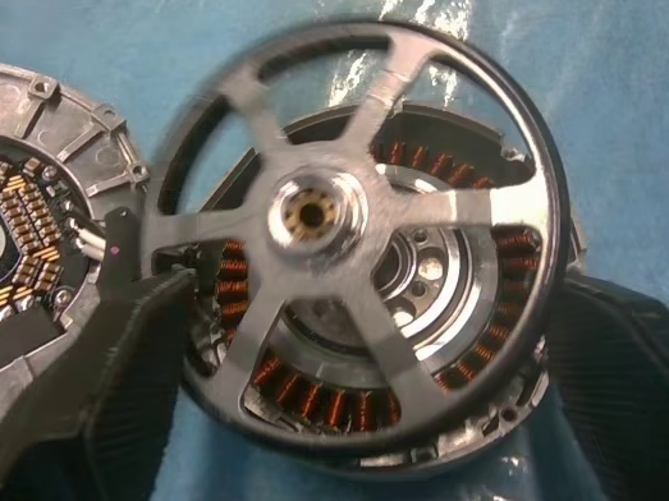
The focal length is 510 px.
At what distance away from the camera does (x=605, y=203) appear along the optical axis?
143 millimetres

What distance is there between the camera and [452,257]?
0.11 metres

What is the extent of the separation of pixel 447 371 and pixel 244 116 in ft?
0.22

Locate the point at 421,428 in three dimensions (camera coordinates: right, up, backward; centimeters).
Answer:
(1.5, -3.1, -8.8)

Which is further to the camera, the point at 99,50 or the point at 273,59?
the point at 99,50

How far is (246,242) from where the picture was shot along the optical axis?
9.3 centimetres

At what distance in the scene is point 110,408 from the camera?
0.200ft

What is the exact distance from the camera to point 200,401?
9.8cm

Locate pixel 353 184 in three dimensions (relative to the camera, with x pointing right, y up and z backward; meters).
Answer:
(0.003, 0.012, -0.091)

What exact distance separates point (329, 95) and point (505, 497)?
138 mm

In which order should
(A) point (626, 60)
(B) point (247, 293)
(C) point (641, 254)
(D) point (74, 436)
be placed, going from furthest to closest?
(A) point (626, 60)
(C) point (641, 254)
(B) point (247, 293)
(D) point (74, 436)

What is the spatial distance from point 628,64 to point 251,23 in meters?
0.14

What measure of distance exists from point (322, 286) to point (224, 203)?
0.04 m

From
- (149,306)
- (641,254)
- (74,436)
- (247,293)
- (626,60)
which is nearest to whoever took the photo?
(74,436)

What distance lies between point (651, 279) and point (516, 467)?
59mm

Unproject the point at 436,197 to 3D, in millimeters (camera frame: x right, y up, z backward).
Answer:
(18, 9, -89)

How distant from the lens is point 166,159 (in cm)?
10.7

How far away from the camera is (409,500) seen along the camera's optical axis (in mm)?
116

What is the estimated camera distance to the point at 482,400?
0.09 m

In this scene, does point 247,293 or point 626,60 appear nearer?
point 247,293

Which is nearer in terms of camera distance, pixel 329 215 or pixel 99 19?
pixel 329 215

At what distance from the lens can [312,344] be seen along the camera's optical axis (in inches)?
4.27

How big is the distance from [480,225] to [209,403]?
0.198 ft
